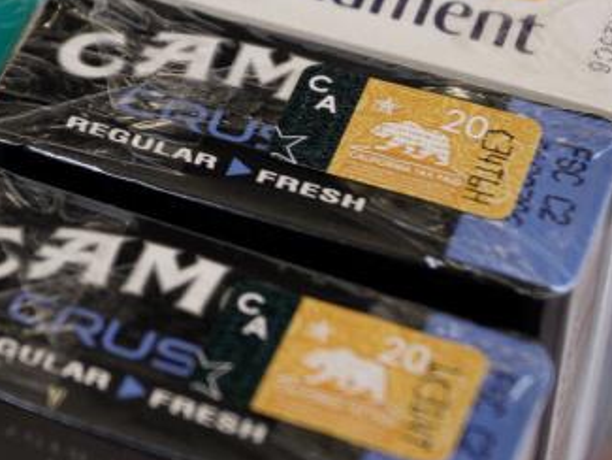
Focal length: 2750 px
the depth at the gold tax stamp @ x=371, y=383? approx. 22.6 centimeters
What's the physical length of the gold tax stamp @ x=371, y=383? approx. 1.7 centimeters
